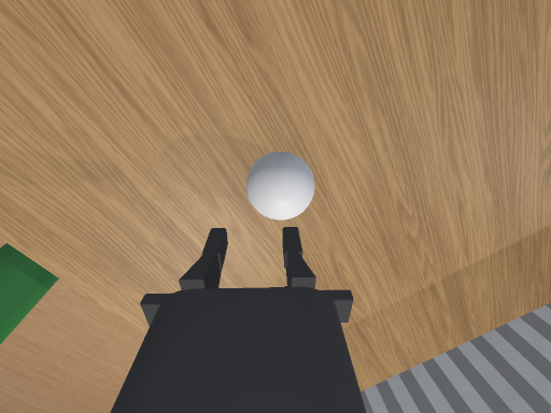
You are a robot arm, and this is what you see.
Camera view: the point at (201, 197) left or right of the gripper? To center on the point at (201, 197), the arm must translate left.
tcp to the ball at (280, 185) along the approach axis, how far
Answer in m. Moving straight along its axis, the tool tip reaches the level of the ball at (280, 185) after 0.026 m.
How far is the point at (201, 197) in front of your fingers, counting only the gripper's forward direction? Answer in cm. Ignoring sideways offset, the point at (201, 197) is ahead of the fingertips along the approach axis by 6.8 cm.
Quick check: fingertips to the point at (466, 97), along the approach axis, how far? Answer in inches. The forward offset of the point at (466, 97) from the gripper's fingertips along the gripper's axis is 4.1 in.
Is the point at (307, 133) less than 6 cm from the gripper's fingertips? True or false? false
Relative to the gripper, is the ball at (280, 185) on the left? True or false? false
